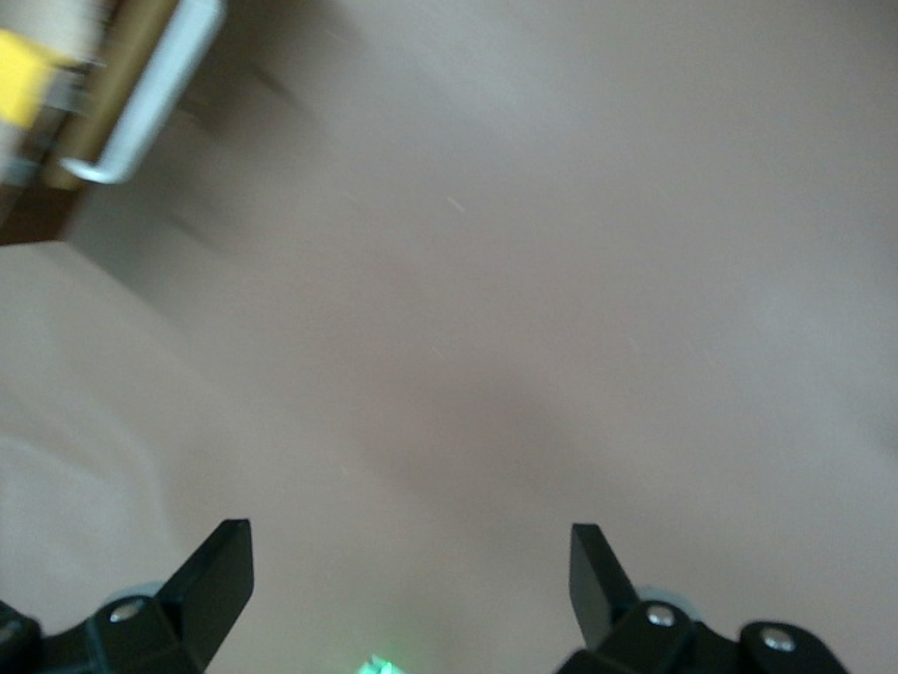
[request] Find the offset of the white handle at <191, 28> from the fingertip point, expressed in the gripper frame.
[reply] left: 16.9 centimetres, up: 25.0 centimetres, forward: 24.3 centimetres
